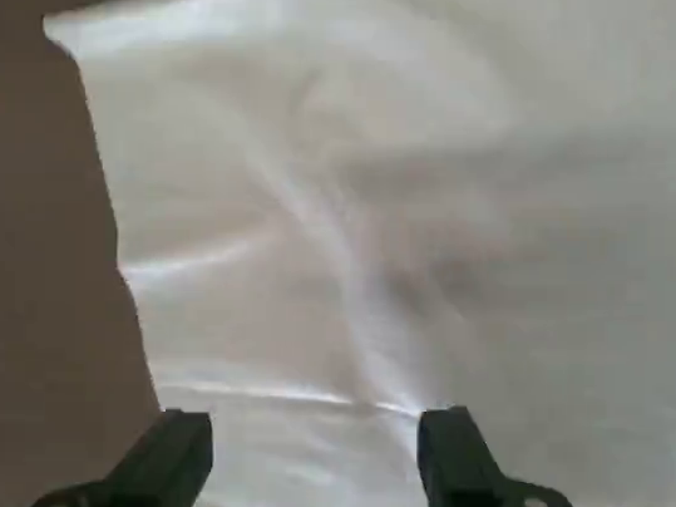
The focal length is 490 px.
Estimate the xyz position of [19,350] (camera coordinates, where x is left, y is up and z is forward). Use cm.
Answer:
(33.6, -10.3, 51.4)

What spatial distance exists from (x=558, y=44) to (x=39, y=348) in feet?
1.786

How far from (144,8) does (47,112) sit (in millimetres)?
131

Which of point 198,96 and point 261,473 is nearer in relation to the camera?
point 198,96

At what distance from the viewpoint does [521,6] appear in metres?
0.309

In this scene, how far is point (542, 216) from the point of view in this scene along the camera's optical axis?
338mm

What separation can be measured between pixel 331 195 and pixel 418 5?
143 millimetres

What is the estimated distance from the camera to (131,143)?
0.410m

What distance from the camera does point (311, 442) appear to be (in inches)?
17.43

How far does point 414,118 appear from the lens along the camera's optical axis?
344 mm

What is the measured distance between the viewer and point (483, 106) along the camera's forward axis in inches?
12.99

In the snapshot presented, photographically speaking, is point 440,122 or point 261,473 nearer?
point 440,122

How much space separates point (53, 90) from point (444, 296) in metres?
0.368

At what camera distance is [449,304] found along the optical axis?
373 millimetres

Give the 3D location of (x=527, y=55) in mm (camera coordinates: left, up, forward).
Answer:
(-124, 129, 315)

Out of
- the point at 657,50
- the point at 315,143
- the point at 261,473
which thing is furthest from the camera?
the point at 261,473

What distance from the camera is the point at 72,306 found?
1.567 ft

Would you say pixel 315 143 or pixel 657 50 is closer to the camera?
pixel 657 50

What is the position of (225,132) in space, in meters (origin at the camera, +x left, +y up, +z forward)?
(0.088, 0.095, 0.385)

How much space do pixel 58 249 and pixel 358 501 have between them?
368 mm

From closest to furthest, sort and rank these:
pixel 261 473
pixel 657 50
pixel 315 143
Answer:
pixel 657 50 < pixel 315 143 < pixel 261 473

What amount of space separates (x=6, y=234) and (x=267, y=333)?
275 mm

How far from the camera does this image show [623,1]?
29.3 centimetres
